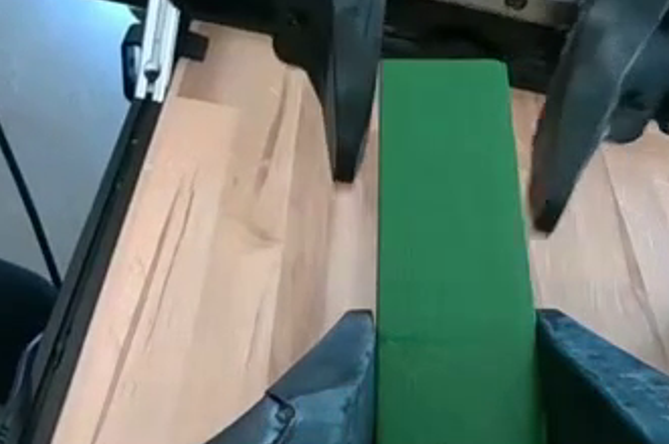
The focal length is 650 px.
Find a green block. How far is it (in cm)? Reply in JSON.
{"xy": [457, 416], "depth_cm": 8.8}
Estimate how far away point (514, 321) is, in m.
0.095
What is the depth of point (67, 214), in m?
1.219
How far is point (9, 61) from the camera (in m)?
1.432
